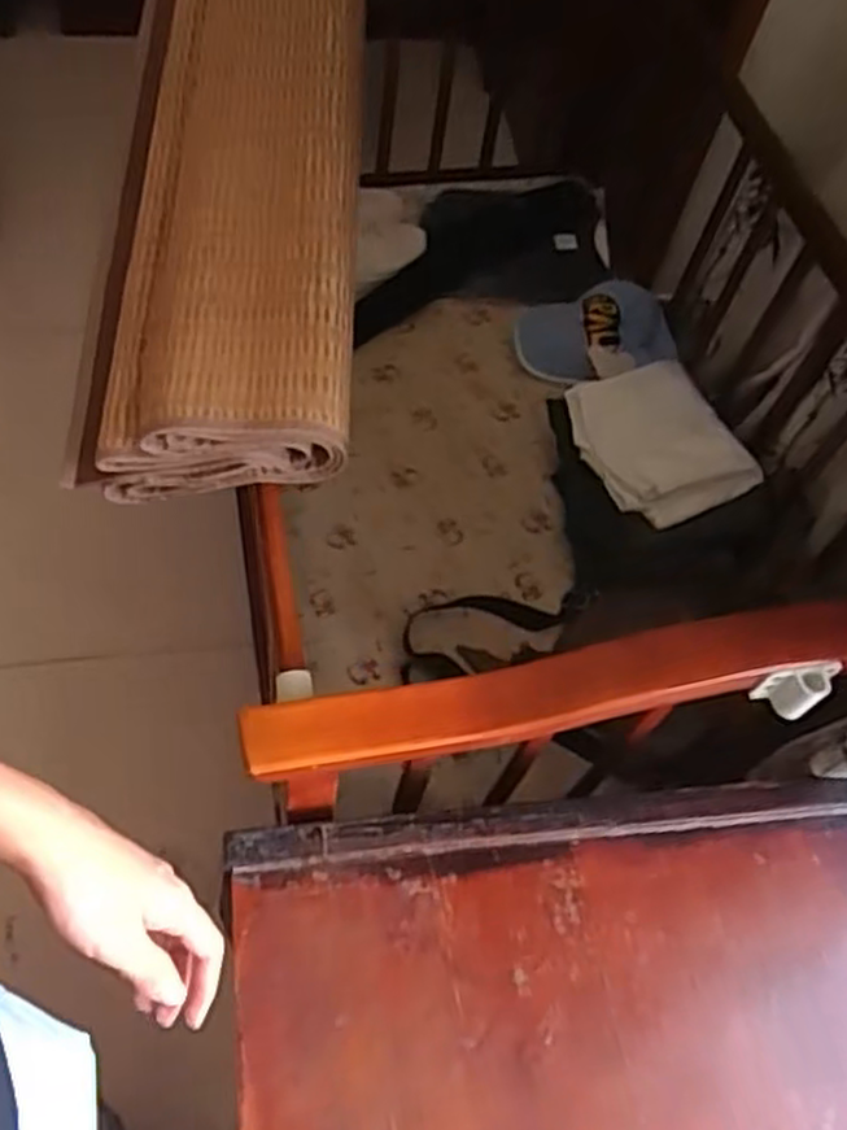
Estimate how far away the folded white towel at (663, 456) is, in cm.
118.4
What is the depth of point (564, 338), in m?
1.39
